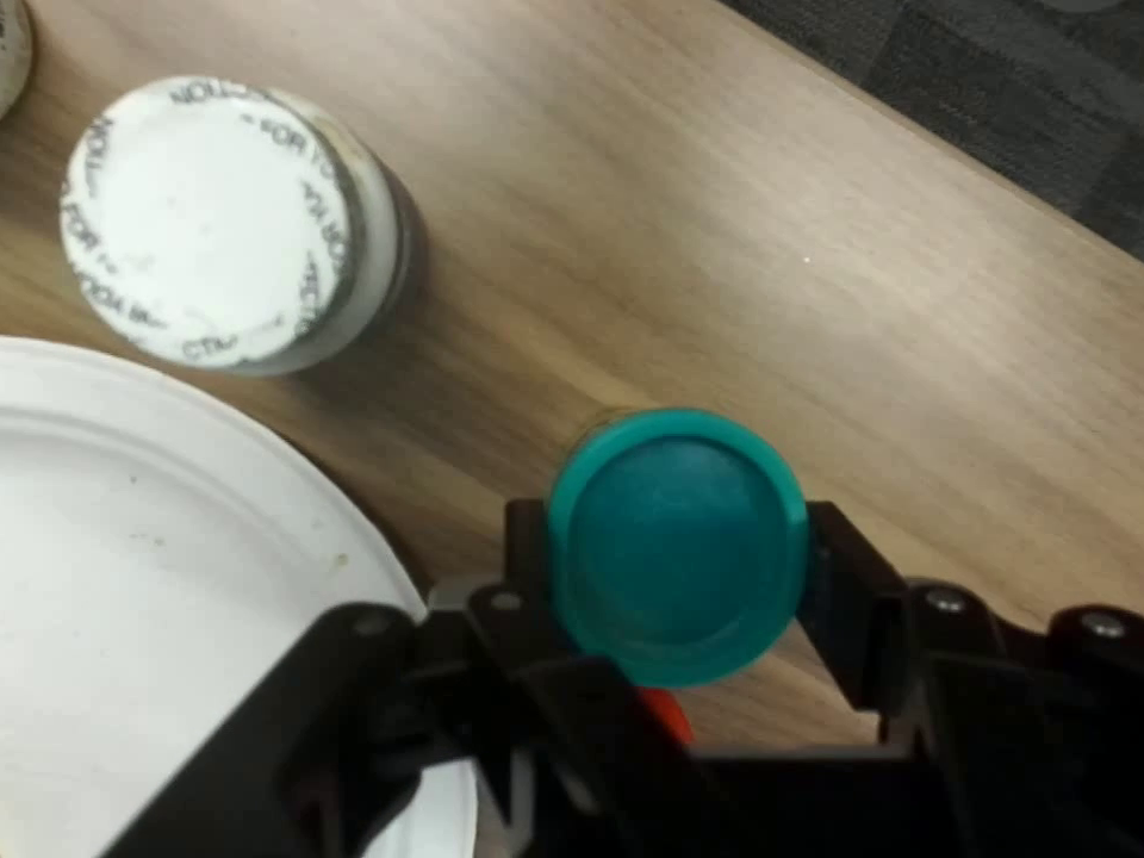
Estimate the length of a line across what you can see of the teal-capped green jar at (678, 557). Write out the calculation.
True size ≈ 5.0 cm
Endpoints: (678, 410), (678, 686)
Size in the image = 686 − 410 = 276 px
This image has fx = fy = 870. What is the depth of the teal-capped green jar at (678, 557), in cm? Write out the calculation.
Depth = focal length × true size ÷ size in the image = 870 × 5.0 ÷ 276 = 15.8 cm
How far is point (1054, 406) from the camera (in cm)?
21.1
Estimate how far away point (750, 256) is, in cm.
20.4
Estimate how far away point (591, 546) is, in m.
0.16
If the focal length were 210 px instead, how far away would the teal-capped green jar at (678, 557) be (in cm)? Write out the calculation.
Depth = focal length × true size ÷ size in the image = 210 × 5.0 ÷ 276 = 3.8 cm
